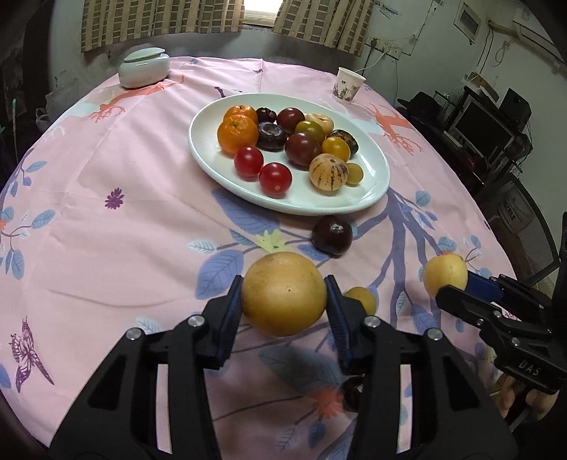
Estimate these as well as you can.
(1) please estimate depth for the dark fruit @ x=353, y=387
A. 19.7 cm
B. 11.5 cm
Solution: B. 11.5 cm
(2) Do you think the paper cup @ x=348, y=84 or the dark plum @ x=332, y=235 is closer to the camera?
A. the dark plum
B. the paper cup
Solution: A. the dark plum
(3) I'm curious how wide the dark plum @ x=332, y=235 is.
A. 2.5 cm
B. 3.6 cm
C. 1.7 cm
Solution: B. 3.6 cm
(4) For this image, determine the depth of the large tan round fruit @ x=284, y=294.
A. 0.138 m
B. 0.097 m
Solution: B. 0.097 m
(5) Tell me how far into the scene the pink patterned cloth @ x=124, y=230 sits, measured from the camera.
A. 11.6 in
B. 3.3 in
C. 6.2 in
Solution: C. 6.2 in
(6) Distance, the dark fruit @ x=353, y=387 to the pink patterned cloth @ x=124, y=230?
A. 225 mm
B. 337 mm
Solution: A. 225 mm
